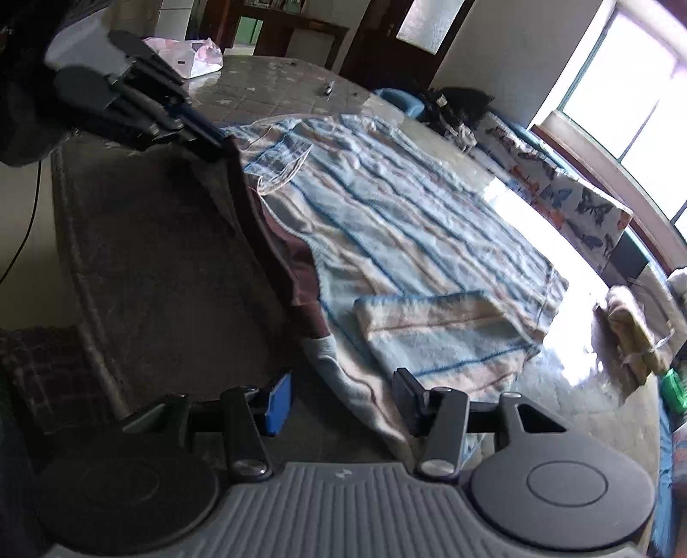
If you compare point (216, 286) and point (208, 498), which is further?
point (216, 286)

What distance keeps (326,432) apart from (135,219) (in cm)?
20.2

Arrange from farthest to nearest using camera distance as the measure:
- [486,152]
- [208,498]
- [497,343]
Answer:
[486,152]
[497,343]
[208,498]

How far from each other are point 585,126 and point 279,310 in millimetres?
3003

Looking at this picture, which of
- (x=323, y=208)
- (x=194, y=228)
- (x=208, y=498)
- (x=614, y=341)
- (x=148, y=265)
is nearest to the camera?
(x=208, y=498)

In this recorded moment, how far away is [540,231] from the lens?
19.21 inches

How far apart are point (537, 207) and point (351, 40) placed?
2.12 metres

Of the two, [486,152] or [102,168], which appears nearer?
[102,168]

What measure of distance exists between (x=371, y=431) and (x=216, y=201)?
200 millimetres

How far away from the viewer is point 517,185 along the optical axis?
5.097 feet

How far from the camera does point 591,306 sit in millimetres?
396

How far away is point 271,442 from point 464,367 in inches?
5.51

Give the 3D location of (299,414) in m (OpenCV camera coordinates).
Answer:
(-0.024, 0.062, 0.160)

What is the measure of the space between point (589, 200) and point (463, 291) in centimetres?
182.8

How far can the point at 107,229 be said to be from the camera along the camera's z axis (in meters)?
0.18

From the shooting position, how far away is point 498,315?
9.90 inches

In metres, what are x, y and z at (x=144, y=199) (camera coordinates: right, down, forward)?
(-0.162, -0.079, 0.213)

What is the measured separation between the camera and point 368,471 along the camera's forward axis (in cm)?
5.5

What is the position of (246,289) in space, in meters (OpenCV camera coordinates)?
(-0.063, -0.004, 0.198)

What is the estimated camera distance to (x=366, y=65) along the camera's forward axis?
2359mm

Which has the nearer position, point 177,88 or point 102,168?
point 177,88

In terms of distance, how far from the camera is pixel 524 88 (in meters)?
1.51

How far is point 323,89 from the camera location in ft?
1.86
